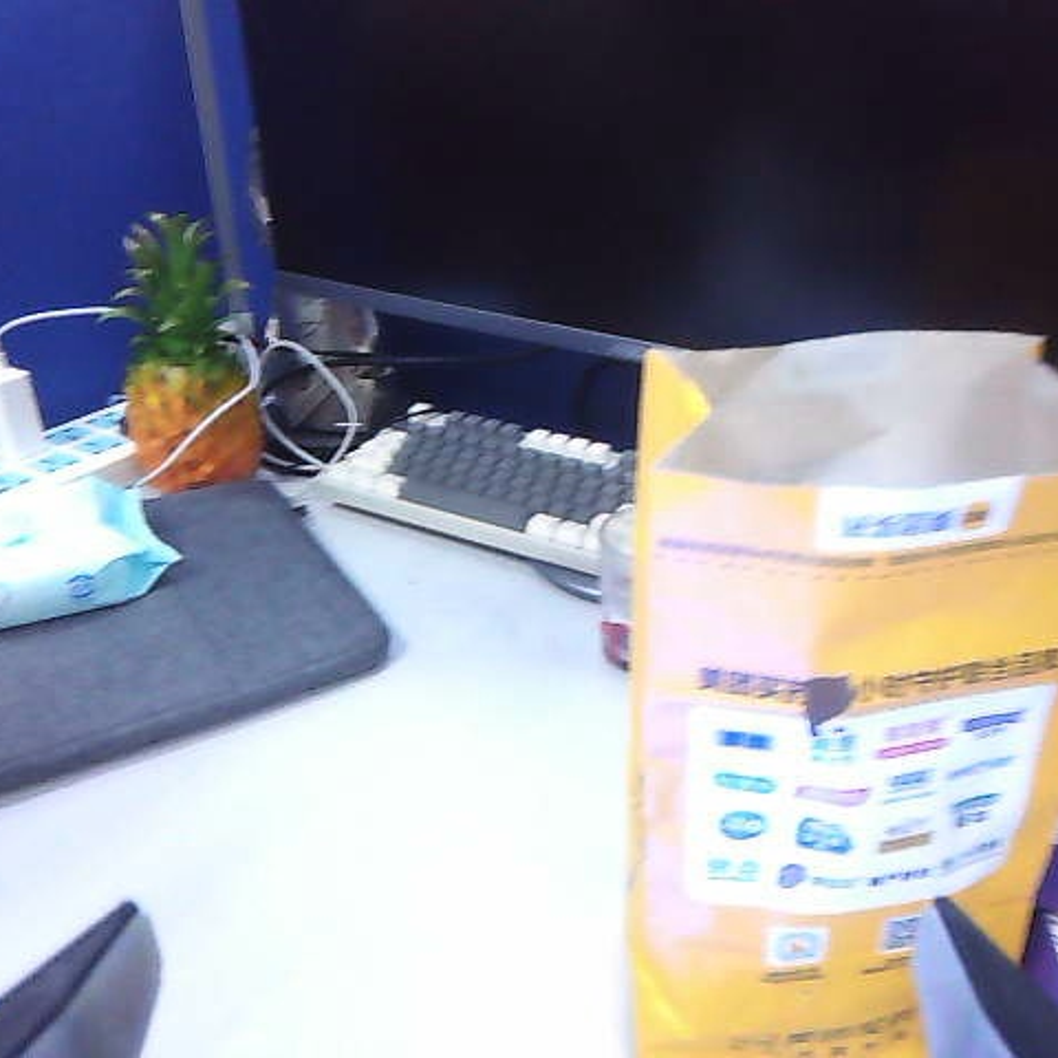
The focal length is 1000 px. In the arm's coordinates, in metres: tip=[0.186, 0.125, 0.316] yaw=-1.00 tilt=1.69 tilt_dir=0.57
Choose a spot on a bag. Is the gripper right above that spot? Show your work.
Bag: pixel (884, 730)
Going straight down, the gripper lands: below the picture
Gap right in the picture: about 0.087 m
Gap up in the picture: about 0.187 m
Picture right, in the arm's axes = (cos(yaw), sin(yaw)) = (cos(-1.00), sin(-1.00)) = (0.540, -0.841)
Picture up, in the arm's axes = (-sin(yaw), cos(yaw)) = (0.841, 0.540)
Move = gap right * picture right + gap up * picture up = 0.087 * (0.540, -0.841) + 0.187 * (0.841, 0.540) = (0.204, 0.028) m
Goal = tip + move = (0.186, 0.125) + (0.204, 0.028) = (0.390, 0.153) m
Length of the move = sqrt(0.204^2 + 0.028^2) = 0.206 m
Lined up (within 0.02 m)? 0.206 >= 0.02, so no
